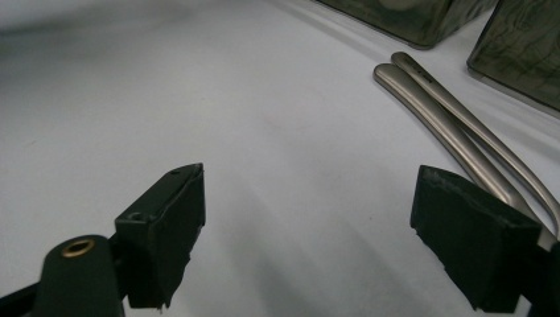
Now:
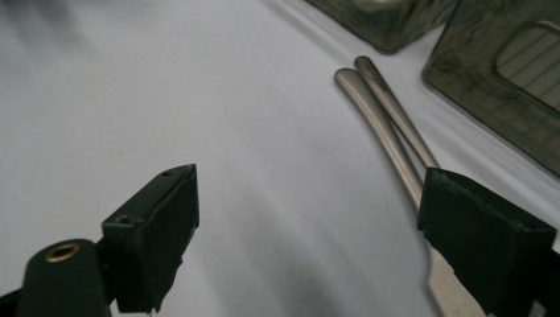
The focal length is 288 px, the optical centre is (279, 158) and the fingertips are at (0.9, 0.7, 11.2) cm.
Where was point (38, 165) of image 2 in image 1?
[61, 178]
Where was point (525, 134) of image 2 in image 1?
out of view
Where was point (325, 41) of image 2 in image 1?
[356, 42]
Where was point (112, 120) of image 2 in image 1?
[140, 129]
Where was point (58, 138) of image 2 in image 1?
[83, 150]
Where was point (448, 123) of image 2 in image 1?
[508, 111]
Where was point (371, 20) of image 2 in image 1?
[404, 17]
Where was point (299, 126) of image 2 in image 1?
[343, 123]
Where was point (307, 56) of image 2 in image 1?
[340, 56]
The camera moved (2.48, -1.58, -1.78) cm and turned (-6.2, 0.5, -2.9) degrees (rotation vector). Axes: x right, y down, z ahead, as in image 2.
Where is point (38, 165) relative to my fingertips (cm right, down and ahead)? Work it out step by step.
In image 1: (61, 178)
Lens distortion: small
With the camera's turn undone = (61, 178) rotated by (6.2, -0.5, 2.9) degrees = (57, 136)
Disparity in y = 136 - 165 = -29 px
Pixels from centre = 136 - 158 = -22 px
Depth = (focal length × move down - pixels from centre × move ahead) / disparity = (288 × (-1.58) - (-22) × (-1.78)) / (-29) = (-455.04 - 39.16) / (-29) = -494.2 / (-29) = 17.0 cm
Right of the camera ≈ -14.4 cm
Down from the camera ≈ 0.4 cm
From the fingertips = (right, down, depth) - fingertips = (-14.4, 0.4, 17.0) - (0.9, 0.7, 11.2) = (-15.3, -0.3, 5.8) cm
If I closed now, would that point be between the fingertips? no
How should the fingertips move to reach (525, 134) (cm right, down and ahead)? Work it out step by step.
In image 1: out of view, so can't triangulate
Depth ≈ 15.5 cm
Right of the camera = (x - centre x) × depth / focal length = (525 - 279) × 15.5 / 288 = 13.2 cm
Down from the camera = (y - centre y) × depth / focal length = (134 - 158) × 15.5 / 288 = -1.3 cm
From the fingertips = (right, down, depth) - fingertips = (13.2, -1.3, 15.5) - (0.9, 0.7, 11.2) = (12.3, -2.0, 4.3) cm
If I closed now, would that point be between the fingertips? no
